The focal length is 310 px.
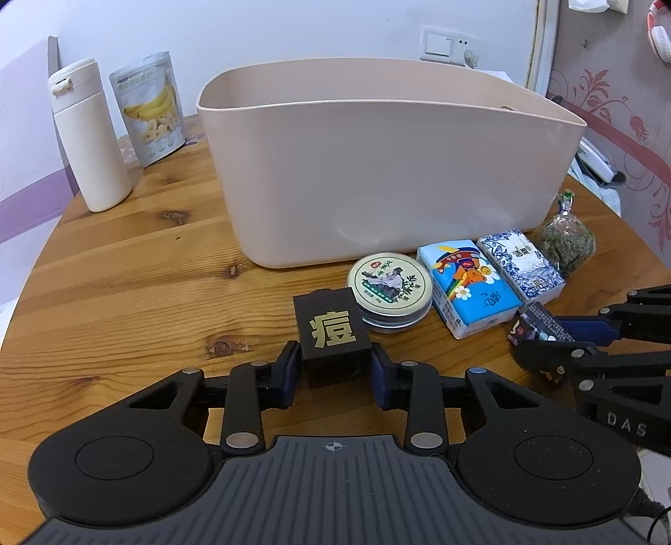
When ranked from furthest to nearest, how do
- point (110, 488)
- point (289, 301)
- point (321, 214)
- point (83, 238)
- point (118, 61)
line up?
point (118, 61), point (83, 238), point (289, 301), point (321, 214), point (110, 488)

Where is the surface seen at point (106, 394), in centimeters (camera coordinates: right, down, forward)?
(-14.1, 7.4, 14.6)

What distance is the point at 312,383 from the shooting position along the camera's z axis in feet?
0.482

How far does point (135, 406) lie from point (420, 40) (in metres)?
0.789

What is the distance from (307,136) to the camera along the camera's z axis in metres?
0.137

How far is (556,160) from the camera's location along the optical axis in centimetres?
17.9

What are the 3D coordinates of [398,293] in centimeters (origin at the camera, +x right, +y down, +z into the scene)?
(3.7, 1.1, 17.7)

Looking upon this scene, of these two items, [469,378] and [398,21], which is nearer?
[469,378]

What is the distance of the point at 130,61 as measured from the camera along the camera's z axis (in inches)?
16.02

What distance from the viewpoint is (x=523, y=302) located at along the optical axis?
179 mm

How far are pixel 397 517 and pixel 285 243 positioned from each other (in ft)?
0.553

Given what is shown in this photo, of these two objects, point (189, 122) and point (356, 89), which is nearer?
point (356, 89)

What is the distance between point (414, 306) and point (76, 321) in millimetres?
248

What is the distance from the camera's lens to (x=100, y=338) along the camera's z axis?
0.570 ft

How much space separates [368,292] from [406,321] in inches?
1.06

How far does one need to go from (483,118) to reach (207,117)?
0.144m

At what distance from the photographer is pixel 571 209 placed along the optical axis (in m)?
0.292

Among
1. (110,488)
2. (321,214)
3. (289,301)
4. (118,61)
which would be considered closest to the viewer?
(110,488)

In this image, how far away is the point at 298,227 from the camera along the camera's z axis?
0.598 ft

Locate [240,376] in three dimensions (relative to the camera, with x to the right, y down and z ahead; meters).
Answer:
(-0.029, 0.032, 0.092)

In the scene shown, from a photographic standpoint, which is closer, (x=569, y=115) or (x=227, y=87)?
(x=569, y=115)

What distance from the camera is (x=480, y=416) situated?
0.229ft

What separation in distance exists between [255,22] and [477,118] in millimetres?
556
